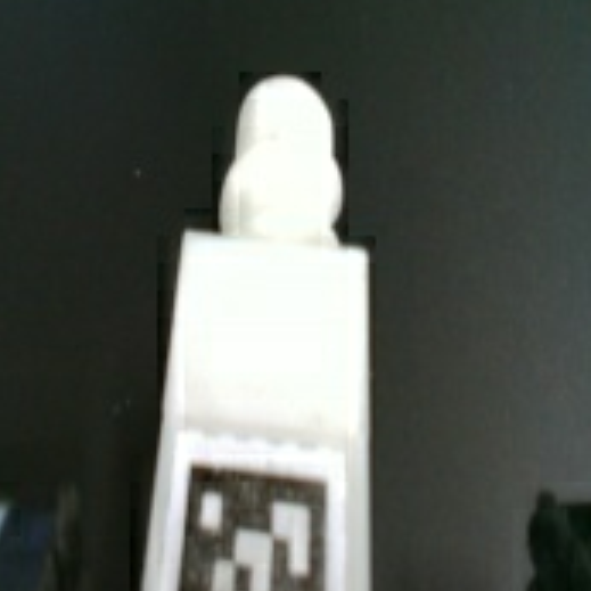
Pixel 237,210 is at a depth of 10.3 cm.
From the lens, pixel 363,186 is about 13.2 cm away.
Between pixel 59,8 and pixel 486,275, the one closer to the camera is pixel 486,275.
